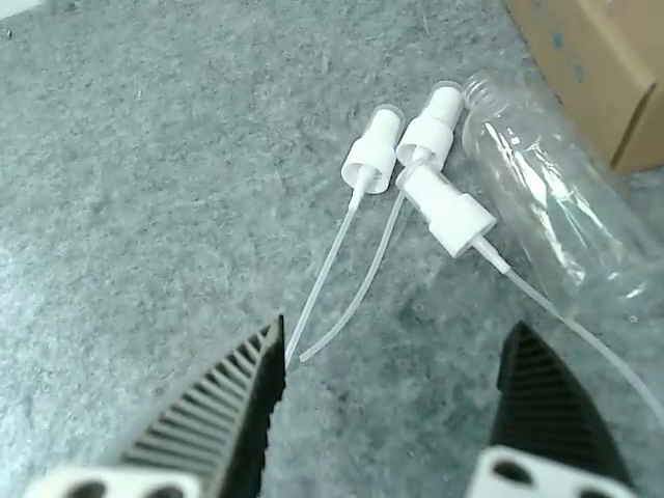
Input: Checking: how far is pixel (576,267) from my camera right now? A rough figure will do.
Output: 19 cm from the camera.
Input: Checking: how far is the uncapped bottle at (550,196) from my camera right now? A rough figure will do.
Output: 21 cm from the camera.
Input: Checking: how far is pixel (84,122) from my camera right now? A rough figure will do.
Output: 31 cm from the camera.
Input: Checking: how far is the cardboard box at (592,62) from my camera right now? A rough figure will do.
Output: 19 cm from the camera.
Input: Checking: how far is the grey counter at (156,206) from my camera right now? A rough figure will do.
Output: 26 cm from the camera.
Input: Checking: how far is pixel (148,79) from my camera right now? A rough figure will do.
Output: 32 cm from the camera.
